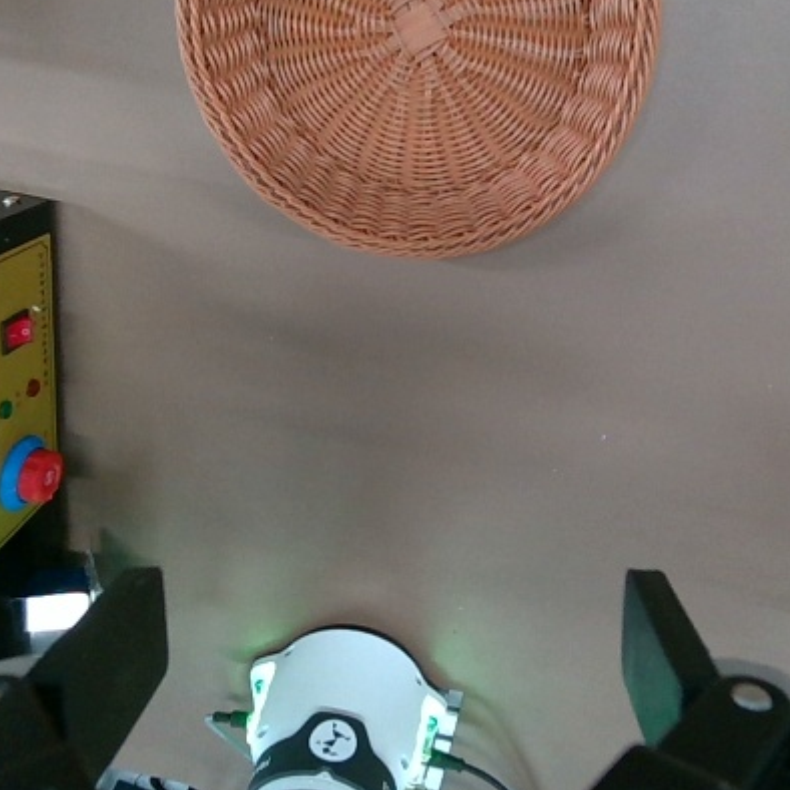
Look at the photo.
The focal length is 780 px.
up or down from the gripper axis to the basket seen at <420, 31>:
up
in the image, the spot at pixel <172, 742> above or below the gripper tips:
below
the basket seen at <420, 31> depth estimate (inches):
20
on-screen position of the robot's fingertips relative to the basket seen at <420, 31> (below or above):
below
